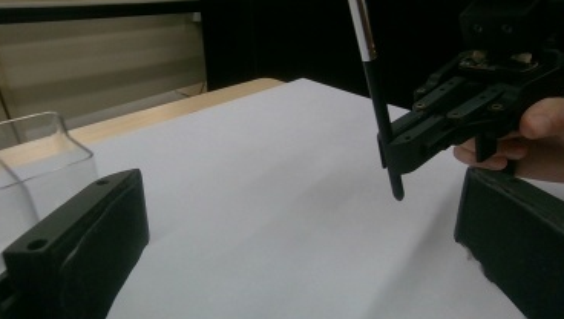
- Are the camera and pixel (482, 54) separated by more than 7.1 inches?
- Yep.
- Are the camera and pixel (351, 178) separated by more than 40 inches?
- Nope.
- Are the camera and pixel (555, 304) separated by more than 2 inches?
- Yep.
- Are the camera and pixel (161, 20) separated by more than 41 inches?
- Yep.
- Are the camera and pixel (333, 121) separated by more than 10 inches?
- Yep.
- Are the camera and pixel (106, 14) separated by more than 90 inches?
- Nope.
